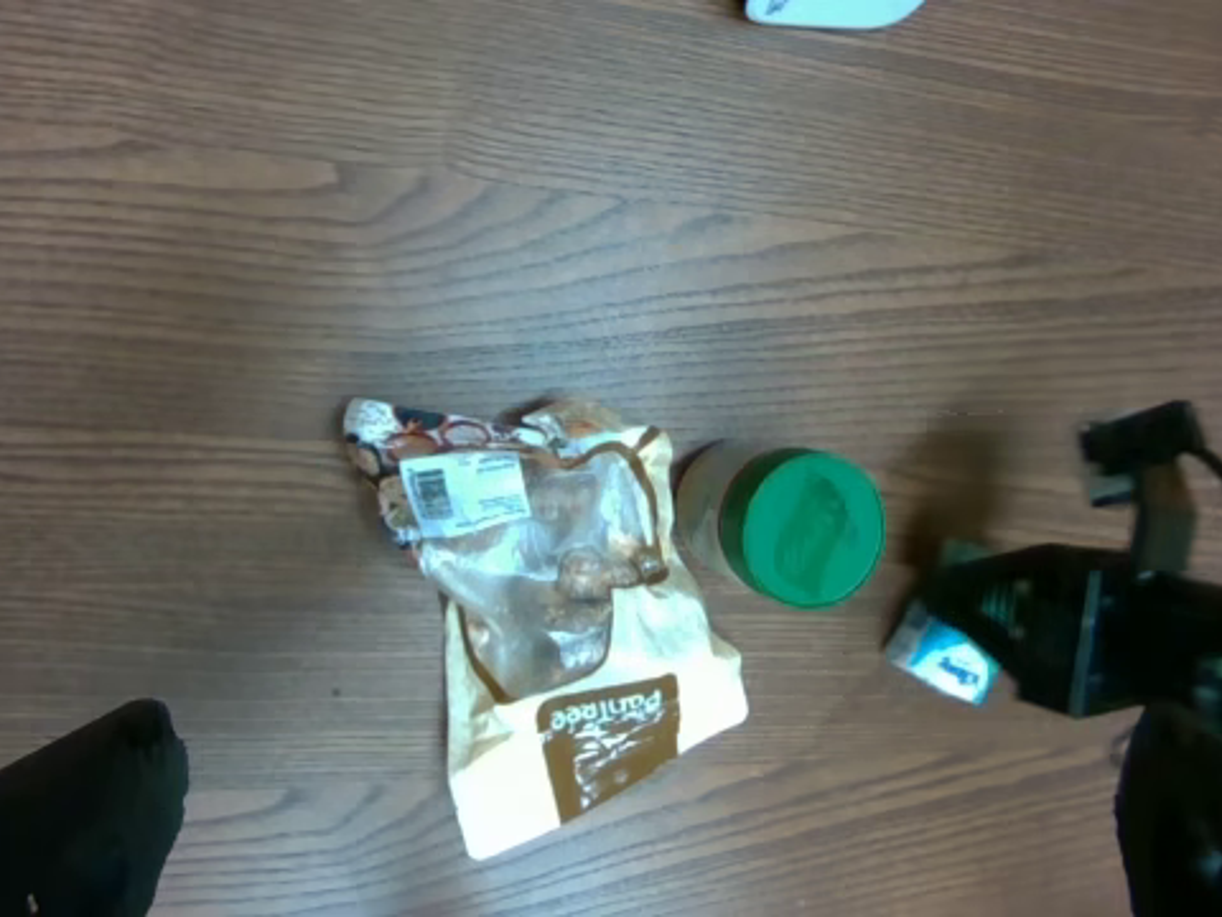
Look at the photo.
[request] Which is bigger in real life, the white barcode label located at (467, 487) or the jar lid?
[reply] The jar lid.
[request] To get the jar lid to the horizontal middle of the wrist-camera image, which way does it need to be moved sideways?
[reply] Left.
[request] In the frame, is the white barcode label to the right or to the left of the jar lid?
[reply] Left.
